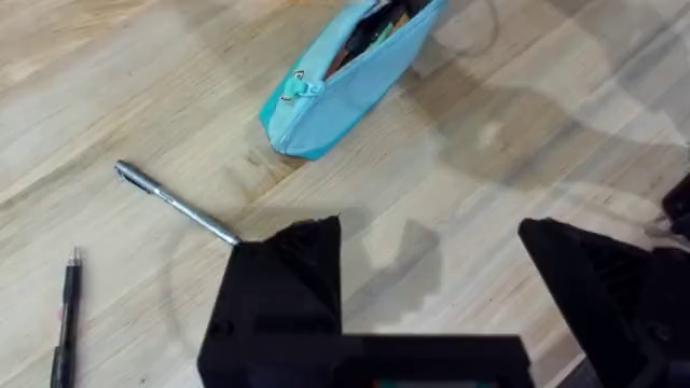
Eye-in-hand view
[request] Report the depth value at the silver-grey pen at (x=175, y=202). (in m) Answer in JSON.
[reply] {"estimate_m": 0.385}
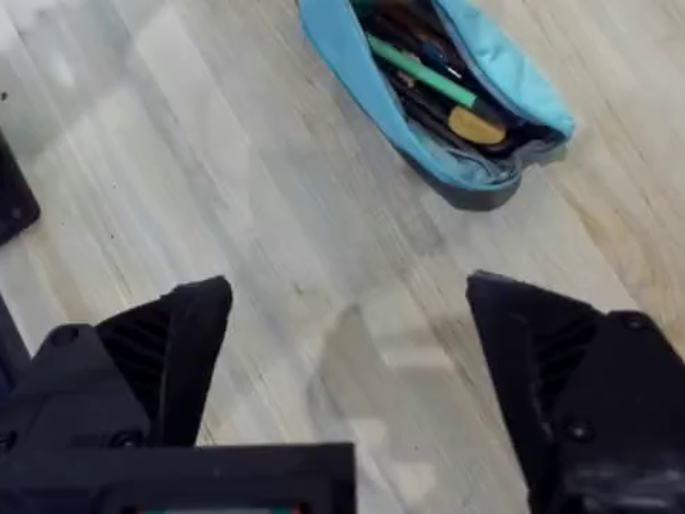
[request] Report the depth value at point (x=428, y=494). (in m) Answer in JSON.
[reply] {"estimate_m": 0.397}
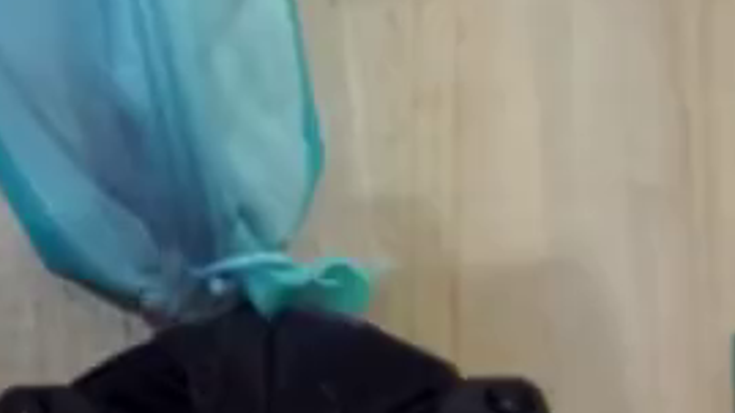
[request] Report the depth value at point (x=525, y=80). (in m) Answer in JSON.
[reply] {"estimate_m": 0.284}
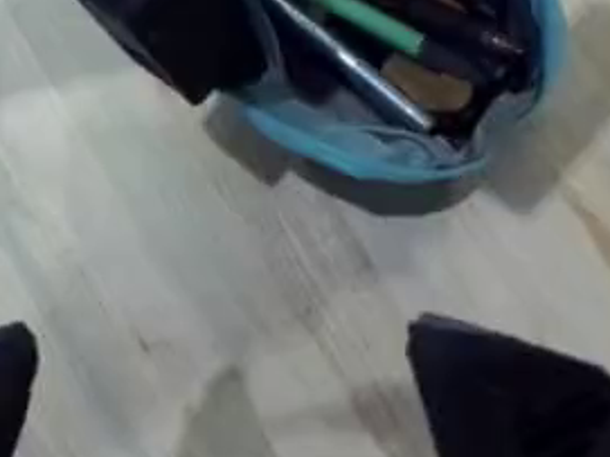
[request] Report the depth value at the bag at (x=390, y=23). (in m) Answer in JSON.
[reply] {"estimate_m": 0.381}
